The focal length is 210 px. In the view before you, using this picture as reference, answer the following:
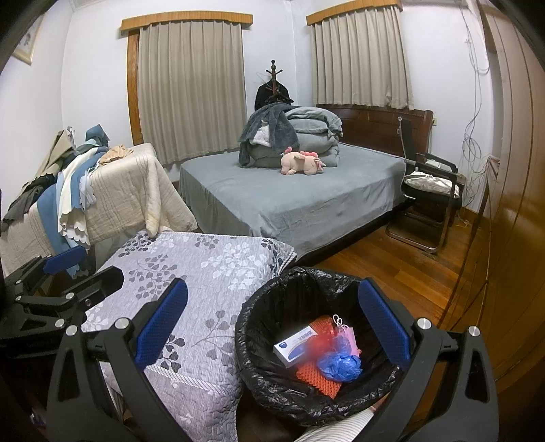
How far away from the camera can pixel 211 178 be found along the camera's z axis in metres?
1.454

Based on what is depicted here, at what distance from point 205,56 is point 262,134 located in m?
1.747

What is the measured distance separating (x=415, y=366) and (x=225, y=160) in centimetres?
206.1

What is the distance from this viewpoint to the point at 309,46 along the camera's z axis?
2.333 m

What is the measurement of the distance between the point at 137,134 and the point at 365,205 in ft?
8.473

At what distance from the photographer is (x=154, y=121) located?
202.3 cm

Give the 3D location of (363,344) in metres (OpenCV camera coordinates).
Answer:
(0.203, 0.275, 0.381)

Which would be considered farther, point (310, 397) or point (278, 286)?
point (278, 286)

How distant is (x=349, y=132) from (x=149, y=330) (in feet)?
9.304

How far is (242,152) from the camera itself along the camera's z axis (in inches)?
64.78

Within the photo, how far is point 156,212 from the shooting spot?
67.8cm

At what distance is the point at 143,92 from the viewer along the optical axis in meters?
1.776

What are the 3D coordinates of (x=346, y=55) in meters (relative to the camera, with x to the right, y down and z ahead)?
(0.930, -2.148, 1.897)

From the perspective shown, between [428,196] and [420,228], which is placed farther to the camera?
[420,228]

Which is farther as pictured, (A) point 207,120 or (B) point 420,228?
(A) point 207,120

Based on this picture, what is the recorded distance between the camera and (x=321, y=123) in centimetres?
140.3

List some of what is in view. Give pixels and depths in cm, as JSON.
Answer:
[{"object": "grey floral quilt", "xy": [197, 272], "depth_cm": 53.3}, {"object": "crumpled blue bag", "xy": [338, 365], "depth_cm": 33.2}, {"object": "black liner", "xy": [273, 299], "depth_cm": 43.4}]

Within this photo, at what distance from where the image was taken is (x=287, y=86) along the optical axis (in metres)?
2.778
